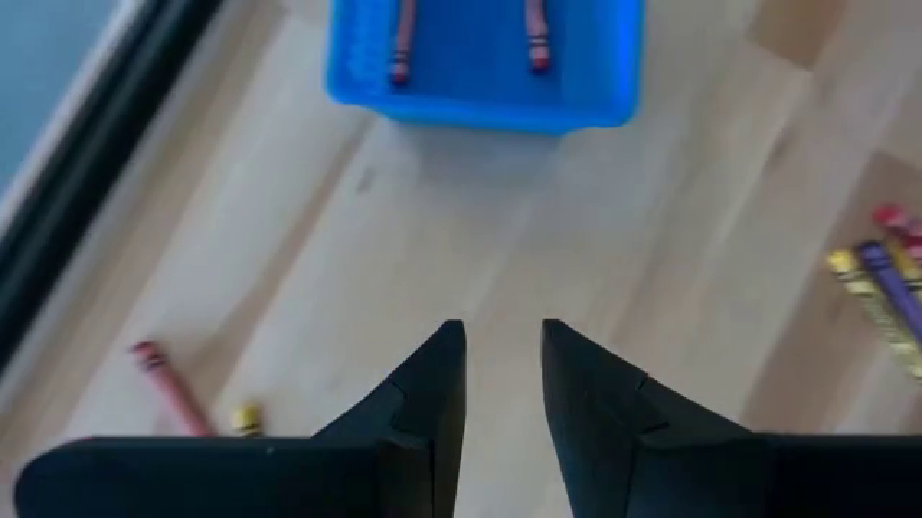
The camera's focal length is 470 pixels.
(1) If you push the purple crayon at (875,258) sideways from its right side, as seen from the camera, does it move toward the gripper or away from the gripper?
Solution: toward the gripper
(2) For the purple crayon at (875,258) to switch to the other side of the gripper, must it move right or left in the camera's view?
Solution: left
